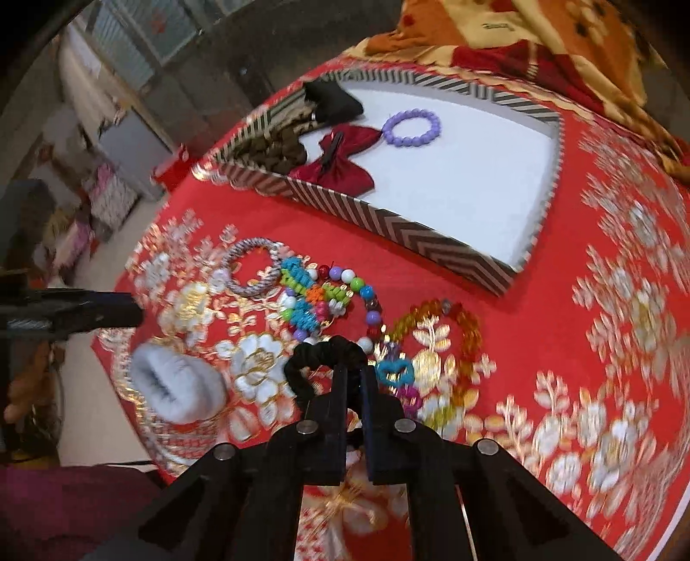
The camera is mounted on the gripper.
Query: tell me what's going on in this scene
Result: a table with a red floral cloth has beaded bracelets and hair ties spread over it, next to a shallow box with a striped rim. a few hair accessories and a bracelet are already in the box. dark gripper parts reach in from the bottom and the left, and a patterned orange and yellow cloth lies at the top.
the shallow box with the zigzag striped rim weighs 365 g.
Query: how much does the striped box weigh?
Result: the striped box weighs 365 g.
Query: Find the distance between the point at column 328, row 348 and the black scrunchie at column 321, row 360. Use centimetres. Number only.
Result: 0.8
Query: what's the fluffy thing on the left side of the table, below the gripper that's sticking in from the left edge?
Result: a pale grey scrunchie
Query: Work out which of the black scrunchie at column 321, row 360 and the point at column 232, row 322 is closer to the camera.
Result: black scrunchie at column 321, row 360
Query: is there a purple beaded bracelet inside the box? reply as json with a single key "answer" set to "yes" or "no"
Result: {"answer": "yes"}
